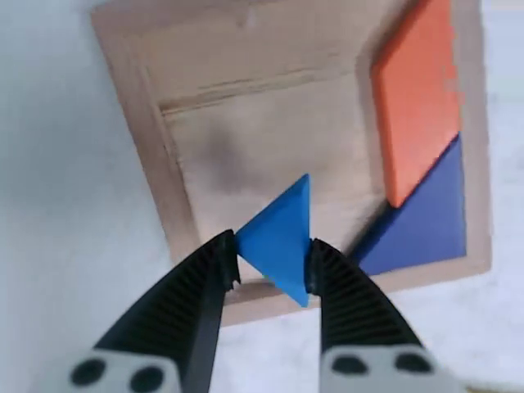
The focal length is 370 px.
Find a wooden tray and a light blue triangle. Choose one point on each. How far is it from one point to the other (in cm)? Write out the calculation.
Wooden tray: pixel (244, 94), depth: about 12.6 cm
Light blue triangle: pixel (273, 241), depth: about 11.3 cm
Offset across the image: about 4.9 cm
Depth offset = 12.6 - 11.3 = 1.3 cm
Straight-line distance = sqrt(offset across the image^2 + depth offset^2) = sqrt(4.9^2 + 1.3^2) = 5.1 cm
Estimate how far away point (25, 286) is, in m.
0.151
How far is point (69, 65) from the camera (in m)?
0.124
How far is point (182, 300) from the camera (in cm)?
9.3
